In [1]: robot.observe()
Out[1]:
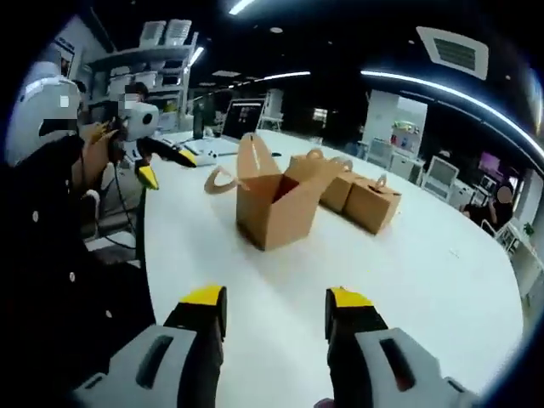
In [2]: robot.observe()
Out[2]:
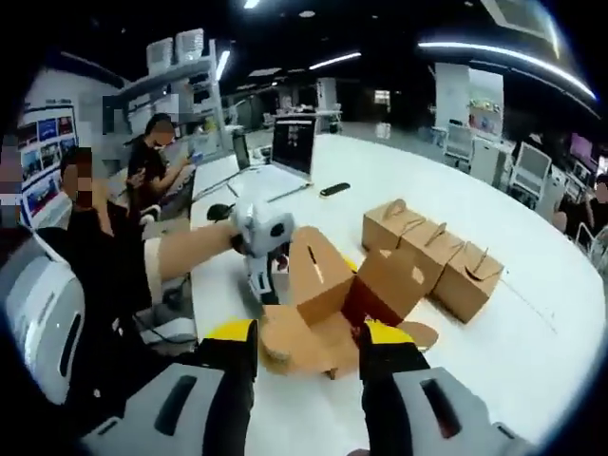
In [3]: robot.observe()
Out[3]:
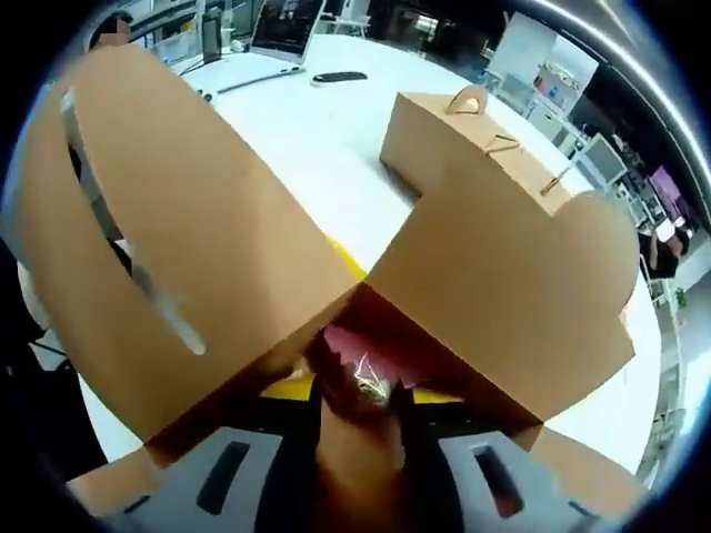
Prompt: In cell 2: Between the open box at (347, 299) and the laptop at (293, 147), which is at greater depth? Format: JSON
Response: {"estimate": "laptop"}

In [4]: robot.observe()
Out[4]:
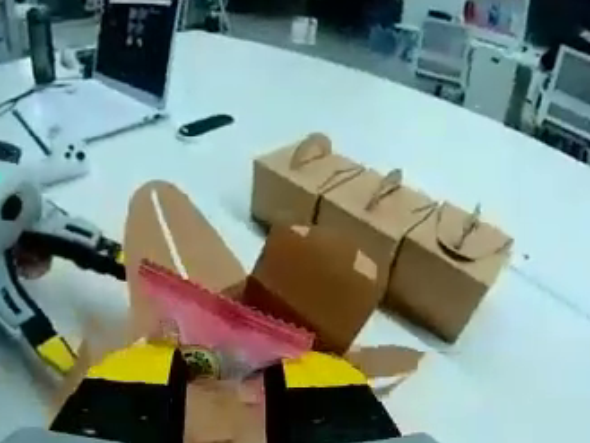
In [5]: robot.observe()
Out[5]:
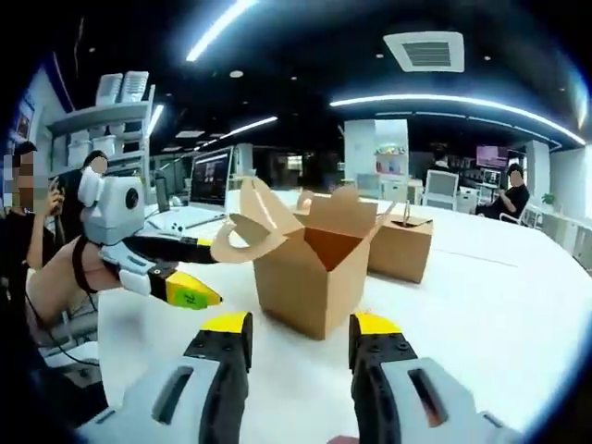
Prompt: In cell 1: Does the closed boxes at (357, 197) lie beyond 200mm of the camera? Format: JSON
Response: {"estimate": true}

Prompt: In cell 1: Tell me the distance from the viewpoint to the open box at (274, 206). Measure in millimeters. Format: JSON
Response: {"estimate_mm": 223}

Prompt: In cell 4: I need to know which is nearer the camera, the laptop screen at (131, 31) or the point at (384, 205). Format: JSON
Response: {"estimate": "point at (384, 205)"}

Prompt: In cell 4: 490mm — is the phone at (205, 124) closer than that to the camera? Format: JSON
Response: {"estimate": false}

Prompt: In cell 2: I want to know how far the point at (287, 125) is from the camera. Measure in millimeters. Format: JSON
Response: {"estimate_mm": 750}

